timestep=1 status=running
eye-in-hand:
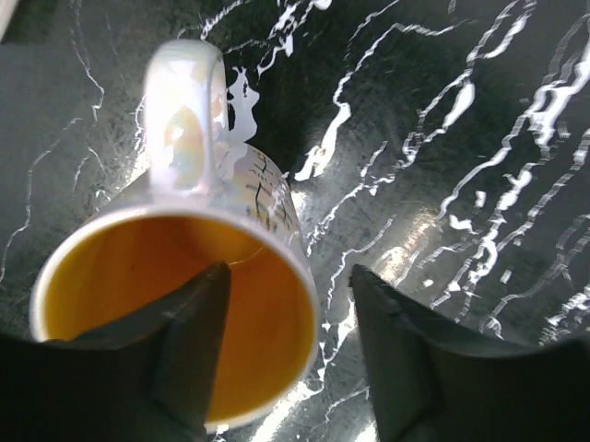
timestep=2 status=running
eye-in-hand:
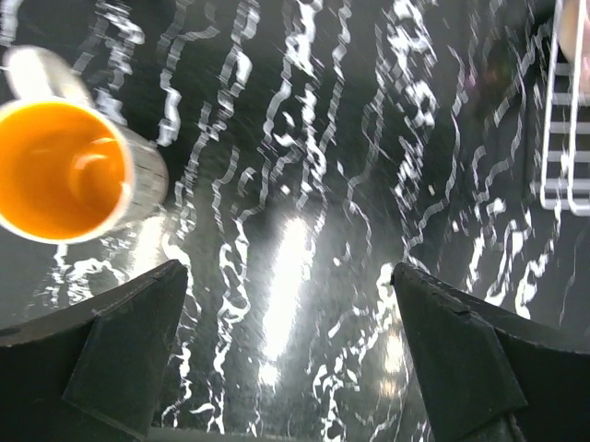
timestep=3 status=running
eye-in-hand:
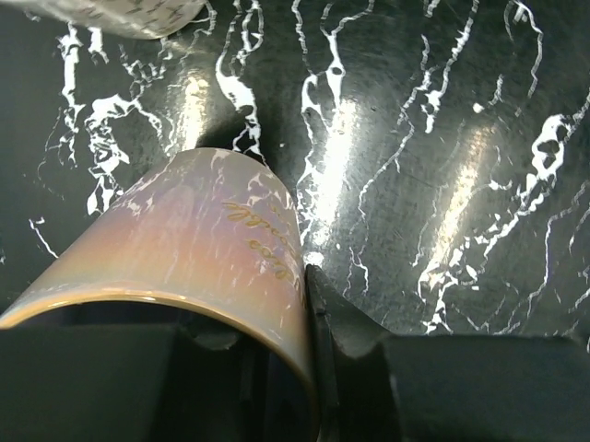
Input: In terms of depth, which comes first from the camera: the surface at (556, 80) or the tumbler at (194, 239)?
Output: tumbler at (194, 239)
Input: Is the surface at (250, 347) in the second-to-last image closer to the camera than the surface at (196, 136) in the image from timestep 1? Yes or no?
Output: no
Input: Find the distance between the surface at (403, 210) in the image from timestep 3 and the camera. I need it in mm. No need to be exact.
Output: 261
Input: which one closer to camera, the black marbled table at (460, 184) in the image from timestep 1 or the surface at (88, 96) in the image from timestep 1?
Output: surface at (88, 96) in the image from timestep 1
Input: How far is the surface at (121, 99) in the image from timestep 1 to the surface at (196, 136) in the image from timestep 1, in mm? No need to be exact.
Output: 120
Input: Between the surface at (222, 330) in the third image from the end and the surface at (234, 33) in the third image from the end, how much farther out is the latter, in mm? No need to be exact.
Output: 53
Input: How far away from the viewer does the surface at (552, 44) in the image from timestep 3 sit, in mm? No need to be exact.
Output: 224
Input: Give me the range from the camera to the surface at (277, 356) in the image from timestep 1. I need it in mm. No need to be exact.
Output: 140
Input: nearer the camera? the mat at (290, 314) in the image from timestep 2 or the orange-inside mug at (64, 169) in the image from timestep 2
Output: orange-inside mug
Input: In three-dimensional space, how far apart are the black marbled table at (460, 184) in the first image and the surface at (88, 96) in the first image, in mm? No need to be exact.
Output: 224
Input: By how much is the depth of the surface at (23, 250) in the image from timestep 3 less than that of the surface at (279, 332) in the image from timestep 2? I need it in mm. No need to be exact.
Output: 107
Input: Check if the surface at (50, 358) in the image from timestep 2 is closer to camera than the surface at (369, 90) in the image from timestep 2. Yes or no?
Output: yes
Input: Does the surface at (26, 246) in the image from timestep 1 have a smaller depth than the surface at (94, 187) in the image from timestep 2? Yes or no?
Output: yes
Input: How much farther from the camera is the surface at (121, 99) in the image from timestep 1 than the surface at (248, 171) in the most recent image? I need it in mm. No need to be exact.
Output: 37
